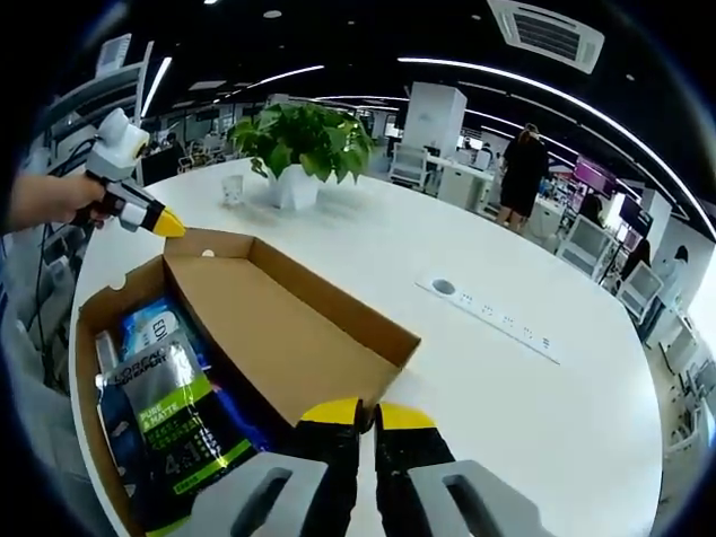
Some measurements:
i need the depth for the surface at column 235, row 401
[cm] 14 cm.
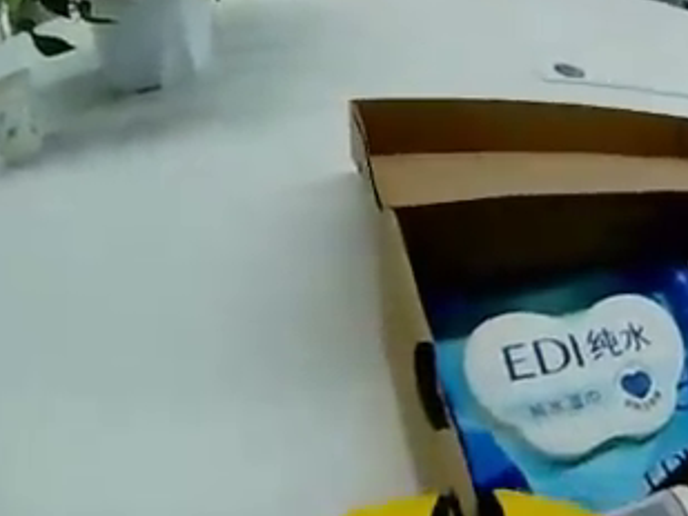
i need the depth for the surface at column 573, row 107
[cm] 32 cm.
